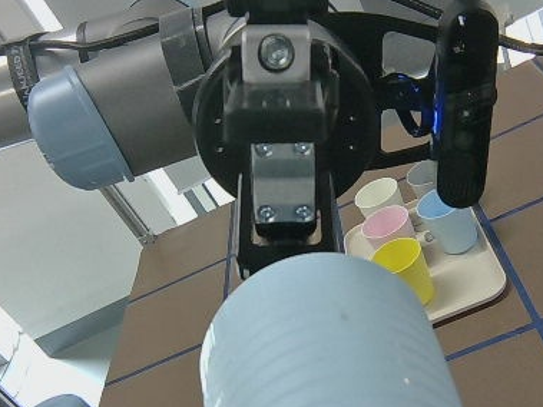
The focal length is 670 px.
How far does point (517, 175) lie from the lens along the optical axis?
107.6 centimetres

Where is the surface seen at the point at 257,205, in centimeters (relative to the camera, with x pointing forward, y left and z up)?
(22.7, 0.5, -0.1)

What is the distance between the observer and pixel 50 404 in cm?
76.6

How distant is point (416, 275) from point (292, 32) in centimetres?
74.5

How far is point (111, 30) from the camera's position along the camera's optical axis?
0.50 metres

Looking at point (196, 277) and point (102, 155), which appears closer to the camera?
point (102, 155)

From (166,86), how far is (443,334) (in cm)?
61.5

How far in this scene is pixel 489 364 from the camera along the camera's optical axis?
0.80m

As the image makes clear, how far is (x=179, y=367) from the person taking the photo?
3.673ft

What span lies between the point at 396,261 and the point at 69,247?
2.27 metres

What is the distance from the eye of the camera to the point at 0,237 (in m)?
2.92

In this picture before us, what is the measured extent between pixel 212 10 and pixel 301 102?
0.22 m

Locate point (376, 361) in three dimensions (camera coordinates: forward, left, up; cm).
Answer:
(15.0, -2.4, -3.6)

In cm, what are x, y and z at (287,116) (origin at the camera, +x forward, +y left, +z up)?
(20.7, -0.5, 2.7)

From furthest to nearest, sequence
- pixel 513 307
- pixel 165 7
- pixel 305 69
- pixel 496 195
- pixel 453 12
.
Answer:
1. pixel 496 195
2. pixel 513 307
3. pixel 165 7
4. pixel 453 12
5. pixel 305 69

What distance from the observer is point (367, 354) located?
0.15 m

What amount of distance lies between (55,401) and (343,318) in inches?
27.07

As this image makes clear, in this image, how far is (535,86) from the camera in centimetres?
127.7

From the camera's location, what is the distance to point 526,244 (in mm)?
933

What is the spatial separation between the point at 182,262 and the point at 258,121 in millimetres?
1234

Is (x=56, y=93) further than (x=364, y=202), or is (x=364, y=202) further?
(x=364, y=202)

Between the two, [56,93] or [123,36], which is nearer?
[56,93]

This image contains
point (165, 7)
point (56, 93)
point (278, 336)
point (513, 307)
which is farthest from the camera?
point (513, 307)
